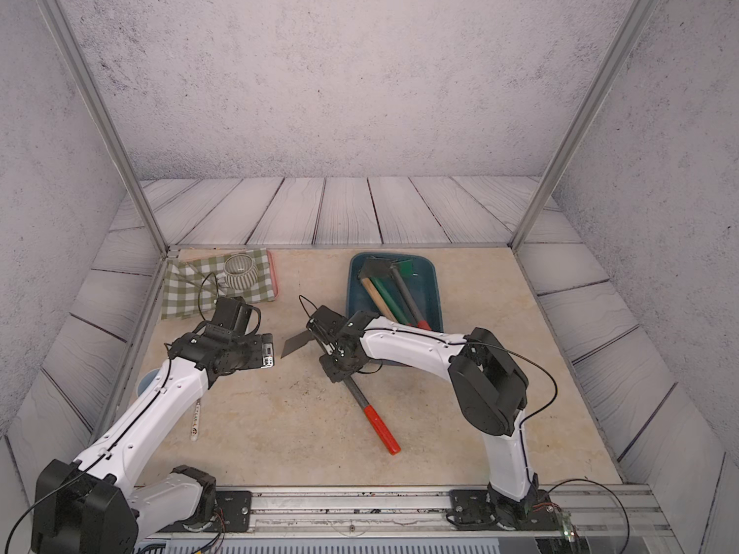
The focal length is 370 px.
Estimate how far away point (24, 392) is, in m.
0.687
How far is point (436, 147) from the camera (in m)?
1.014
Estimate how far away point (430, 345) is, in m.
0.564
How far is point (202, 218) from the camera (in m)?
1.190
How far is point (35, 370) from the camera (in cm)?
71.1
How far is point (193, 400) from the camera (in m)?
0.536
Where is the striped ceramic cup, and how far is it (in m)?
(241, 273), 1.062 m
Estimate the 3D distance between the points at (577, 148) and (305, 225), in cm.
77.6
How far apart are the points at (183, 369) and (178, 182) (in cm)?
71.9
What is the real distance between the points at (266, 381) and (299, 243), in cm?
50.7
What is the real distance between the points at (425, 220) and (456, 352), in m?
0.749
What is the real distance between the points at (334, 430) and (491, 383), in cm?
45.2
